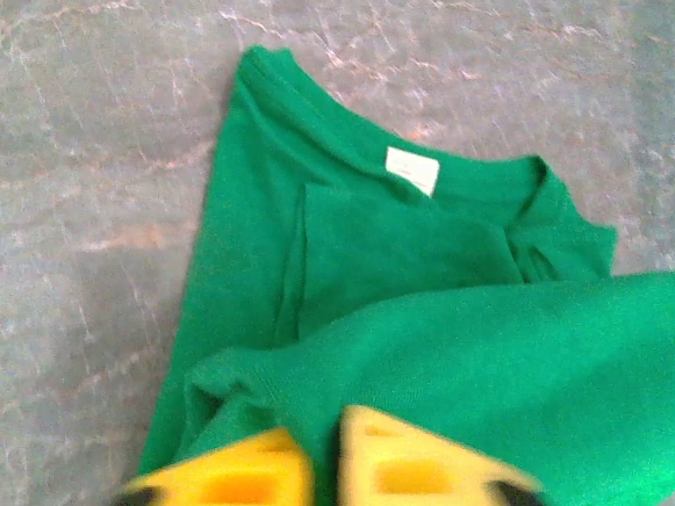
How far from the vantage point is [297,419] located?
80 mm

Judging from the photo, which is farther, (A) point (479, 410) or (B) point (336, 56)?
(B) point (336, 56)

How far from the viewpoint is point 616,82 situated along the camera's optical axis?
327 mm

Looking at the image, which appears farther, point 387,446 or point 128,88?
point 128,88

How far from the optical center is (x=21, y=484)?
166mm

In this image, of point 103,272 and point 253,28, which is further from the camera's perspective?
point 253,28

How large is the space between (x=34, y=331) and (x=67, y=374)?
0.021m

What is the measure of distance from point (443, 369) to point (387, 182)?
0.140 meters

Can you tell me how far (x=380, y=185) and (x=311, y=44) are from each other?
77 millimetres

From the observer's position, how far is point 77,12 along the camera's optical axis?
0.594 ft

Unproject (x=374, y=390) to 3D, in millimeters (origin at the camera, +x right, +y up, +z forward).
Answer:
(8, -30, 99)

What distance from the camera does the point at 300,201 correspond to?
0.702 ft

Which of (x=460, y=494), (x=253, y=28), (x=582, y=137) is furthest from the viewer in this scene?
(x=582, y=137)

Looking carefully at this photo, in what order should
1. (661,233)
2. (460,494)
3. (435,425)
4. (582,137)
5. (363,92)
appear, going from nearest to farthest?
(460,494) → (435,425) → (363,92) → (582,137) → (661,233)

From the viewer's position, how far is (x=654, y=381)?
5.19 inches

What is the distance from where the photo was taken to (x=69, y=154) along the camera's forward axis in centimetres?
17.8

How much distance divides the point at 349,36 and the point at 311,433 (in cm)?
21.2

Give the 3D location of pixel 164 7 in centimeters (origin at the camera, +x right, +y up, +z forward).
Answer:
(-7.5, 10.6, 19.6)

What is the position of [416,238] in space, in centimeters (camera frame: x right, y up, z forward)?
(4.0, 0.7, 23.6)

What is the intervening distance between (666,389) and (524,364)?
0.162 feet

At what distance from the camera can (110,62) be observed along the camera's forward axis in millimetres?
186

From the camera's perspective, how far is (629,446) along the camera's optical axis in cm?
12.4

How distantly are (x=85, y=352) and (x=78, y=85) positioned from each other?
0.353ft
